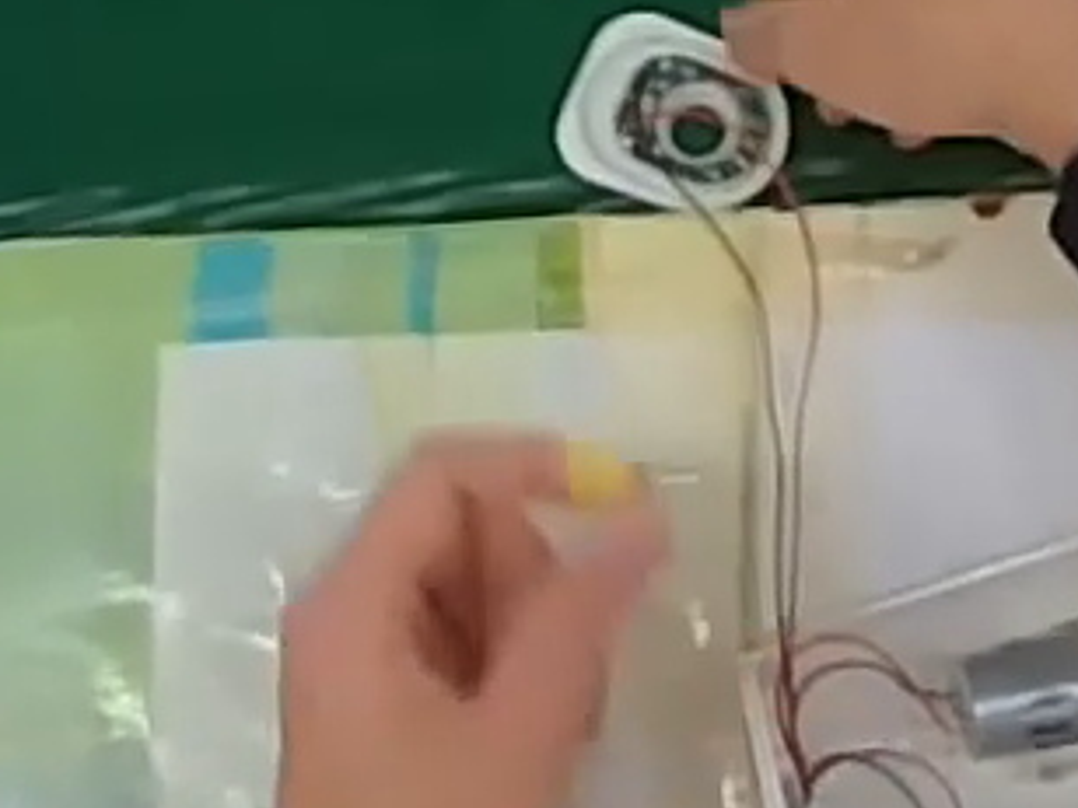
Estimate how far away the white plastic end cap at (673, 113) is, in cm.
54.1
